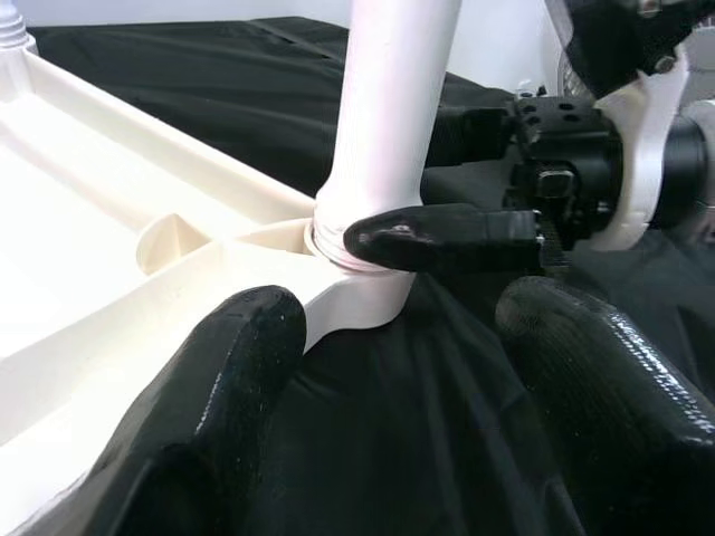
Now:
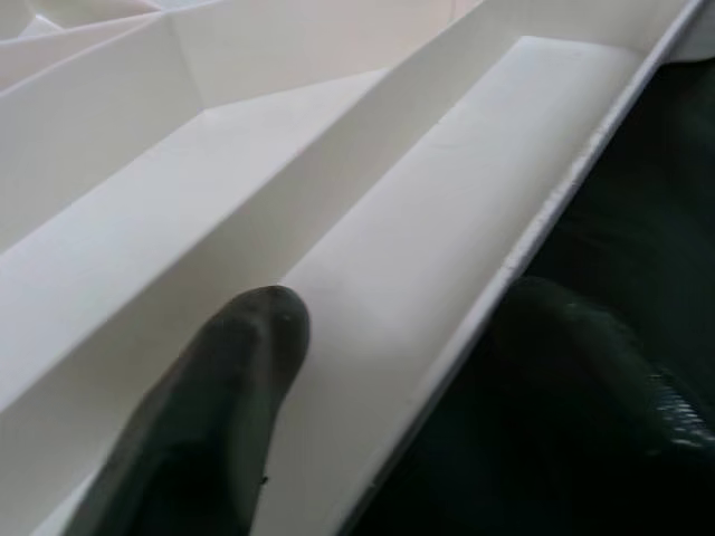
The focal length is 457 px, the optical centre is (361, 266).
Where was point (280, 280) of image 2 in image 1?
out of view
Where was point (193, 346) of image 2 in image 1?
on the gripper
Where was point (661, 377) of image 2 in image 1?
on the gripper
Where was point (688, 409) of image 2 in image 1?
on the gripper
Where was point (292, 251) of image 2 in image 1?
out of view
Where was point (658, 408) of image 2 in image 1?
on the gripper
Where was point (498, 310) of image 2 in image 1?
on the gripper
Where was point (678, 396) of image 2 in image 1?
on the gripper
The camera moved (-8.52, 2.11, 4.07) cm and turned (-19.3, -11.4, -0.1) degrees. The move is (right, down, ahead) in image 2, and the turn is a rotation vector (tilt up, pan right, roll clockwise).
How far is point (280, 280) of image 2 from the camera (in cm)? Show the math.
Match in image 1: out of view, so can't triangulate
Depth ≈ 12.1 cm
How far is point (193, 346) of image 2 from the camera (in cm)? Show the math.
Match in image 1: it moves with the camera, so can't triangulate
Depth ≈ 6.7 cm
